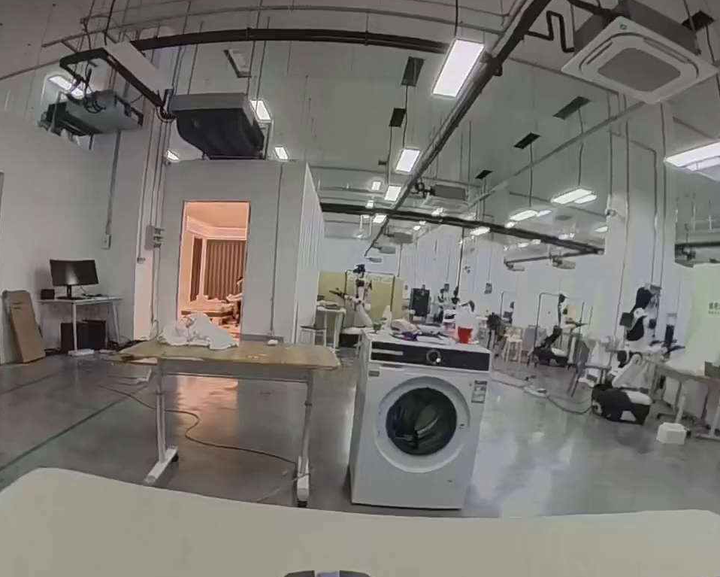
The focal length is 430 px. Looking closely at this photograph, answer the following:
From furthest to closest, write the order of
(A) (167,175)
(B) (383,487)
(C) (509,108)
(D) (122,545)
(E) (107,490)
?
1. (C) (509,108)
2. (A) (167,175)
3. (B) (383,487)
4. (E) (107,490)
5. (D) (122,545)

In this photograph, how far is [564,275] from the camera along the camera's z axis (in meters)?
8.058

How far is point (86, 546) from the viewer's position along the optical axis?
553mm

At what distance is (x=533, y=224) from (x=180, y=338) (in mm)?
7952

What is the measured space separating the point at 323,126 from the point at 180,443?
7.915 m

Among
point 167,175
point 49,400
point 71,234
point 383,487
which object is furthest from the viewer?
point 167,175

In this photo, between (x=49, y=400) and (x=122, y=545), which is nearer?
(x=122, y=545)

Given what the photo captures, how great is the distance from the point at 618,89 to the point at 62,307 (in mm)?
7077

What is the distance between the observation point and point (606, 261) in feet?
22.377

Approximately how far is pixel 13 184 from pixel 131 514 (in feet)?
17.560

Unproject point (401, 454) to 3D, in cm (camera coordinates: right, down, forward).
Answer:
(21.2, 79.3, 194.1)

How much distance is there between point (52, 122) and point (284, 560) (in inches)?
260.22

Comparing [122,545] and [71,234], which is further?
[71,234]

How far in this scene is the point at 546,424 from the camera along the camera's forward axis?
3.901 metres

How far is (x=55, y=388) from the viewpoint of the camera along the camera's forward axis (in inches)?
129.43

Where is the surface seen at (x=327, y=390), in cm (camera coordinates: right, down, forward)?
(-34.3, 107.5, 440.0)

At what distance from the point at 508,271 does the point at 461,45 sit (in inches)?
210.66

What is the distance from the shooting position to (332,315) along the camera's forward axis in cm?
710.5

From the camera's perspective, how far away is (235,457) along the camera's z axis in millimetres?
2359

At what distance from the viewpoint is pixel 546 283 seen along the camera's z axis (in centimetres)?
807.4

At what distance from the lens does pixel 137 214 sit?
590.1 centimetres

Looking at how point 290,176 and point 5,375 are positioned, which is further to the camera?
point 290,176

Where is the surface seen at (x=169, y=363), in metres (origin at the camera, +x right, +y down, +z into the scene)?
(-0.881, 0.322, 1.819)
